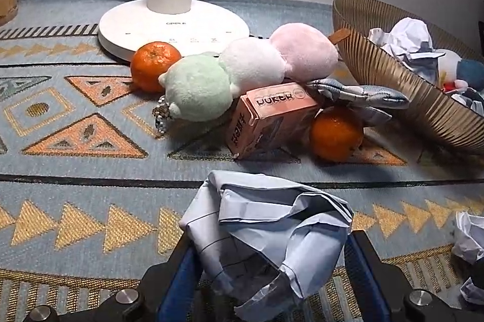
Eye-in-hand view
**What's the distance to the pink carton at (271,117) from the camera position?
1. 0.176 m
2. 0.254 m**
1

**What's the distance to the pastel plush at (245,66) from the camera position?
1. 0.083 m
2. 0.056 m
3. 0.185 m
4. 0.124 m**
3

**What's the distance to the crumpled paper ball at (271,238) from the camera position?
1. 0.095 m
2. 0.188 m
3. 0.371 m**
1

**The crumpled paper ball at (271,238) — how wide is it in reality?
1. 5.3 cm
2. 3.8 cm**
1

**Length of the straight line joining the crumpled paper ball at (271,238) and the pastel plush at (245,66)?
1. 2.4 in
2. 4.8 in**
2

